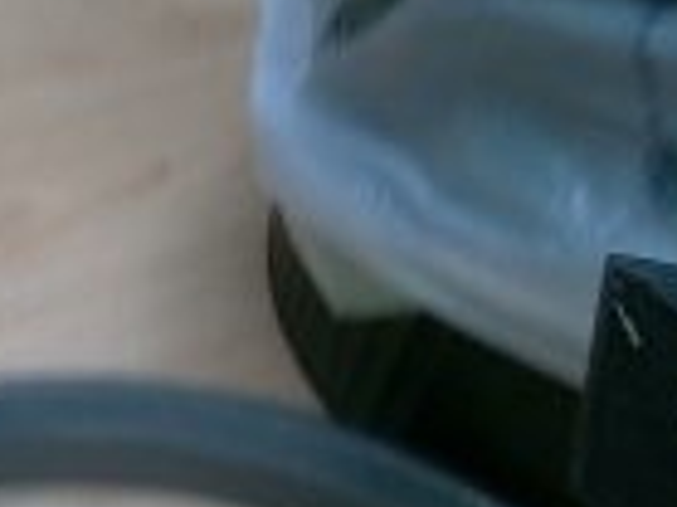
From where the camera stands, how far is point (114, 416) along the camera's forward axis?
0.222m

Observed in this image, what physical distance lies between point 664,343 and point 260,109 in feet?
0.397

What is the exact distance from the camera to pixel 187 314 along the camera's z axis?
0.266 m

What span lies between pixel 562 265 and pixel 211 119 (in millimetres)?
190

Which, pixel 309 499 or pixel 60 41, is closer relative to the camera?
pixel 309 499

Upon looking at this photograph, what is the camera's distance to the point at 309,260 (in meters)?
0.206

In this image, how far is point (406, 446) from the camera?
0.238 metres

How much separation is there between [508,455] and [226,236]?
103mm

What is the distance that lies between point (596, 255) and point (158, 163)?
0.569 feet

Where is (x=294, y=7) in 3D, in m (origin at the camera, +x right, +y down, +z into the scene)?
(-0.009, -0.048, 0.210)

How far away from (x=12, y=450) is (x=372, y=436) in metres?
0.079

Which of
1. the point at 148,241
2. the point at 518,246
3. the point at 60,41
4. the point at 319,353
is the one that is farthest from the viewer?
the point at 60,41

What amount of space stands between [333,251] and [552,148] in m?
0.046

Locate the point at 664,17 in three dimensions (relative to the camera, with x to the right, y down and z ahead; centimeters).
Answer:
(4.0, -3.1, 15.1)

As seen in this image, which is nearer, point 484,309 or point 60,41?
point 484,309

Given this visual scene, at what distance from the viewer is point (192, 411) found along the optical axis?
229 mm

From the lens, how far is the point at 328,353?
24.9 cm

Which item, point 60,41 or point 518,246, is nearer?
point 518,246

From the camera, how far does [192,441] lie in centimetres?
22.4

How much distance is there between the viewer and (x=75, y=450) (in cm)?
21.5

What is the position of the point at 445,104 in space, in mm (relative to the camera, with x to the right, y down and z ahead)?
(16, -23, 176)

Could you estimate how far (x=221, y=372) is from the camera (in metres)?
0.255

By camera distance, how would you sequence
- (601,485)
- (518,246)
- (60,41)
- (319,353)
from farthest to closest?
(60,41) → (319,353) → (518,246) → (601,485)
